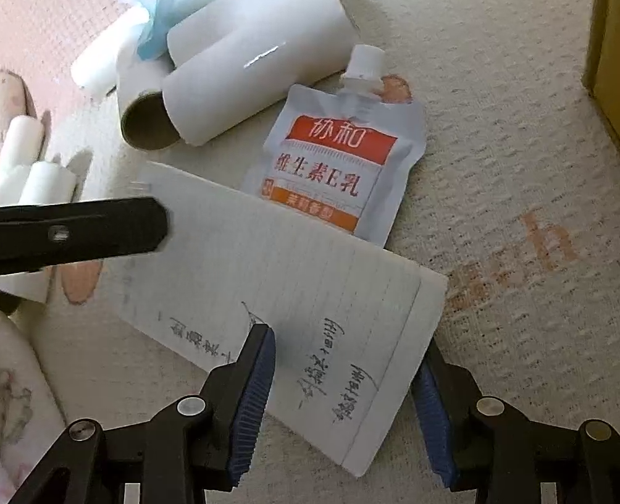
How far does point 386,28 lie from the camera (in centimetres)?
16.4

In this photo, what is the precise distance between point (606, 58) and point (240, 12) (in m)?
0.169

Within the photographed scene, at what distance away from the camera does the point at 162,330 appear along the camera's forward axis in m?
0.157

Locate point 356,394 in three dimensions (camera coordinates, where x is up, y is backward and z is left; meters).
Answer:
(-0.046, -0.115, -0.014)

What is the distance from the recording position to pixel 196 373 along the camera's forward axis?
0.515 feet

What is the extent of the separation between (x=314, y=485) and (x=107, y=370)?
129 millimetres

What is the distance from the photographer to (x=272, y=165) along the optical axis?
0.528 feet

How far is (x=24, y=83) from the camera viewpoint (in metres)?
0.297

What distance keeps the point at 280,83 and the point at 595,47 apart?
0.463 feet

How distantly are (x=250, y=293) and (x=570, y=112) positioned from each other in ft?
0.474

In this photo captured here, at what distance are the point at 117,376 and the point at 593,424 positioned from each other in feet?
0.674

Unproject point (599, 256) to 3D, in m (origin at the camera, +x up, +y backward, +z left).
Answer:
(-0.003, -0.104, -0.101)

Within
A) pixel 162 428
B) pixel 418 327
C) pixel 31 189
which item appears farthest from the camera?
pixel 31 189

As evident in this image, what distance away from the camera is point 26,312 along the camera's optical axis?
0.237 metres

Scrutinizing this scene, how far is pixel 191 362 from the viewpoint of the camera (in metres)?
0.159

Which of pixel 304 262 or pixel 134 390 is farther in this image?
pixel 134 390

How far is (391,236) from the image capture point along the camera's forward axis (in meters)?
0.137

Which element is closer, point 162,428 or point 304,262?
point 162,428

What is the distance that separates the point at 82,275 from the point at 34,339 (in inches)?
3.08

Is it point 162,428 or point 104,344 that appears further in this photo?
point 104,344

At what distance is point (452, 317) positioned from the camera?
0.398 ft

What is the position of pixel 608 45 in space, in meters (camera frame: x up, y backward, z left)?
(0.072, -0.087, -0.104)

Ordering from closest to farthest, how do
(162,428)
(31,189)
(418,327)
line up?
(162,428) → (418,327) → (31,189)
